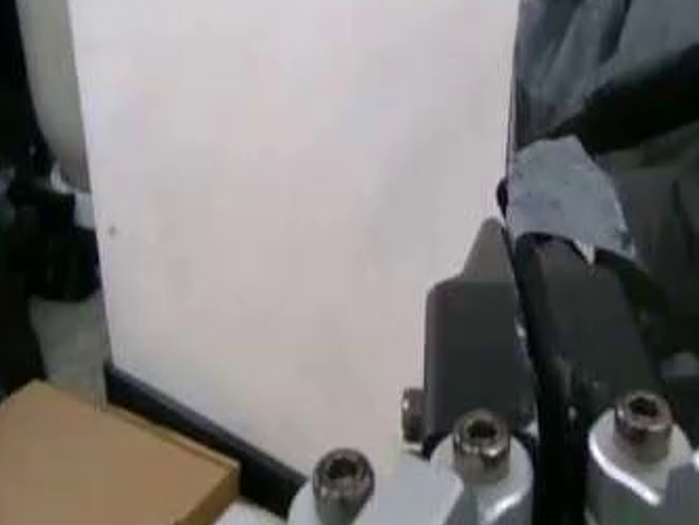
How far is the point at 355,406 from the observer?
640 mm

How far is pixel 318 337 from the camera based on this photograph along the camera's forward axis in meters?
0.65

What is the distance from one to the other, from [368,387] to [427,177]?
168mm

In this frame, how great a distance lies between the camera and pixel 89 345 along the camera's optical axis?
3.430ft

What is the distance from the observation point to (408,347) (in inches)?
22.90

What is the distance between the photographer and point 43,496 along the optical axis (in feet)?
2.31

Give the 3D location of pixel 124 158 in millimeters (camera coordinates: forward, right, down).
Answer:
(779, -241, -85)

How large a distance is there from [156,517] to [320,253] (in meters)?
0.24

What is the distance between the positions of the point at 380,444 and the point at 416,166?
0.20 metres

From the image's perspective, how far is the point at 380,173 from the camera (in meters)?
0.56

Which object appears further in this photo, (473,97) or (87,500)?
(87,500)

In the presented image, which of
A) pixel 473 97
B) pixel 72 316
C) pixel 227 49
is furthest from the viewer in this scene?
pixel 72 316

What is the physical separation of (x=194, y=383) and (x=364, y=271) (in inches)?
11.45

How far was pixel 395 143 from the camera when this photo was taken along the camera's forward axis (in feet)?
1.78

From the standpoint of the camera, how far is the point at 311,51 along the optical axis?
57.6cm

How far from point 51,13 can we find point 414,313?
0.81 m

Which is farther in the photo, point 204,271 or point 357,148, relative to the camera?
point 204,271

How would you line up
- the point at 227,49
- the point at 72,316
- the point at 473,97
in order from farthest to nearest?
the point at 72,316 → the point at 227,49 → the point at 473,97

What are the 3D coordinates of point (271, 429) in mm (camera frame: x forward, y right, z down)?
(727, -78, 129)

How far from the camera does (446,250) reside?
53.5cm

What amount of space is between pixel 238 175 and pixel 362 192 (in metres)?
0.15

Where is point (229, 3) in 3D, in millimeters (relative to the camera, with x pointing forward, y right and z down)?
(623, -104, -173)
